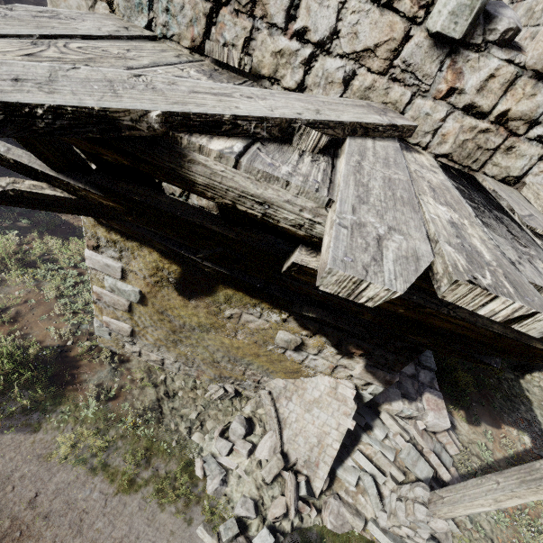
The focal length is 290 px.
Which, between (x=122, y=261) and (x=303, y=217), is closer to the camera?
(x=303, y=217)

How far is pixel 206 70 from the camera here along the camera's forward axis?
2.60 metres

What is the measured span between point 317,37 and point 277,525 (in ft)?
23.2

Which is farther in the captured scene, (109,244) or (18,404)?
(18,404)

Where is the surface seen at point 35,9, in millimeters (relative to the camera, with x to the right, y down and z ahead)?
(-1694, -1877, 2054)

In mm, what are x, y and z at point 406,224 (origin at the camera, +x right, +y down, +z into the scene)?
(652, -225, 1415)

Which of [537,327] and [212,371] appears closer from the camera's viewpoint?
[537,327]

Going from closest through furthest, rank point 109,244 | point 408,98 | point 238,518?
point 408,98, point 109,244, point 238,518

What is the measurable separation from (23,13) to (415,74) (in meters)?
3.04

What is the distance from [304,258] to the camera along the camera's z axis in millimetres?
1761

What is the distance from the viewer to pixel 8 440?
4.98 meters

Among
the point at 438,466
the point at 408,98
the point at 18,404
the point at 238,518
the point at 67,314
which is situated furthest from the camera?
the point at 67,314

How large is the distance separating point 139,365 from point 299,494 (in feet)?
14.4

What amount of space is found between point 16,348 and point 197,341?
12.2 feet

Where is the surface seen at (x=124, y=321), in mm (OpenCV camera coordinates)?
(-3094, 1067, 5973)

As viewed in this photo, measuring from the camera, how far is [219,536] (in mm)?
4764

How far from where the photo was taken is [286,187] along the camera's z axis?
143 cm

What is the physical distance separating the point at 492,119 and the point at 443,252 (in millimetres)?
2345

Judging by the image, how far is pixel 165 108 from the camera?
1.32 m

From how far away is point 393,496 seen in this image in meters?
5.55

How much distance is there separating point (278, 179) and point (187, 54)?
238cm

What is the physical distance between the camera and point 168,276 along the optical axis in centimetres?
490

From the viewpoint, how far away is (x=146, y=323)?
19.2 feet
